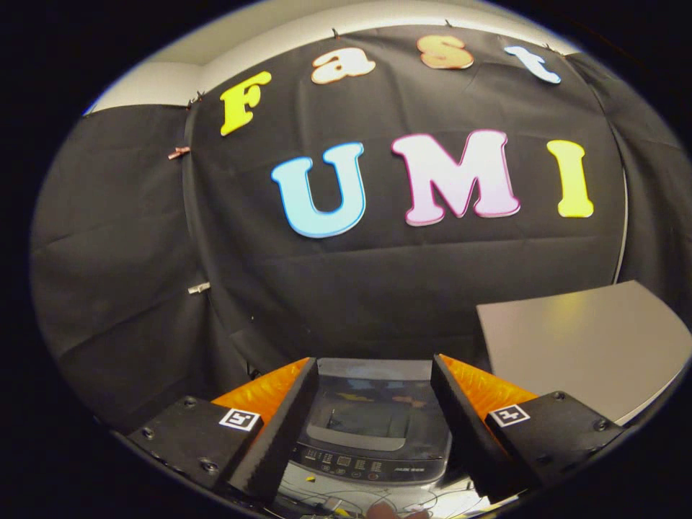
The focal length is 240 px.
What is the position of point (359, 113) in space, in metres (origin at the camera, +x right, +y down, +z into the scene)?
(0.024, -0.548, 0.633)

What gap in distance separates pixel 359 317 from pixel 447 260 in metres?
0.374

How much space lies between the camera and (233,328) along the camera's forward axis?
3.229 feet

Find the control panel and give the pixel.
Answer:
[358, 463]

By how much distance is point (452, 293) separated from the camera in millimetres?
674

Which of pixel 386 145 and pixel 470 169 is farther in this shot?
pixel 386 145

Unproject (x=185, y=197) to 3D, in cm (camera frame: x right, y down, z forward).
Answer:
(-76.4, -33.8, 88.5)

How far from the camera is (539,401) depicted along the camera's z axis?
5.3cm

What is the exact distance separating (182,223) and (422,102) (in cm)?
110.5

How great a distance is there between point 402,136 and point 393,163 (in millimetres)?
106

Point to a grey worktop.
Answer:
[578, 345]

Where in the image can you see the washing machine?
[369,433]

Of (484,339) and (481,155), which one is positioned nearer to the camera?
(484,339)

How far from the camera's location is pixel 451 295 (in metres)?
0.676

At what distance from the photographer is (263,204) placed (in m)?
0.815

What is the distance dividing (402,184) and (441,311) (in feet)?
1.560

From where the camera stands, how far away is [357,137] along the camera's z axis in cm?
65.8

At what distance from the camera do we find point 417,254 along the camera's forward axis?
0.684m

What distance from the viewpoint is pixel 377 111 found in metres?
0.614

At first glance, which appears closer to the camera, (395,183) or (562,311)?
(562,311)
